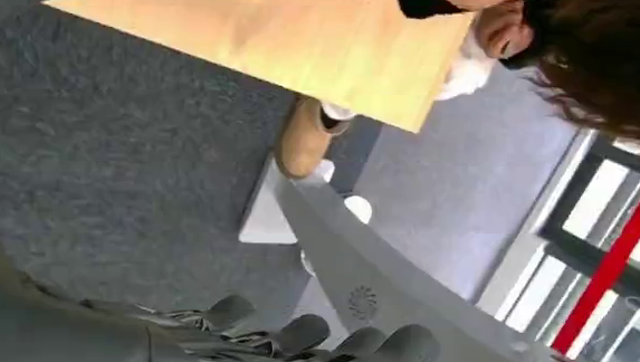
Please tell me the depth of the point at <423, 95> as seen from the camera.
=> About 0.580 m.
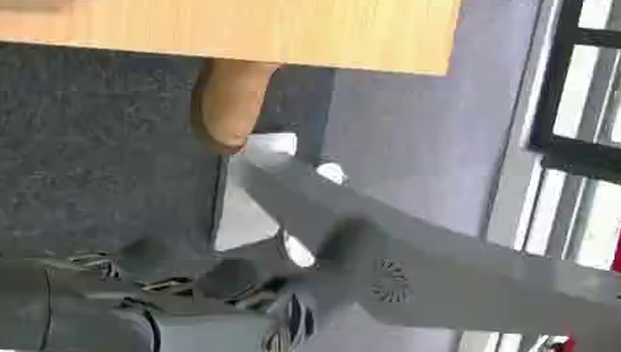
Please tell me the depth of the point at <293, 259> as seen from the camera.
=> About 1.985 m.
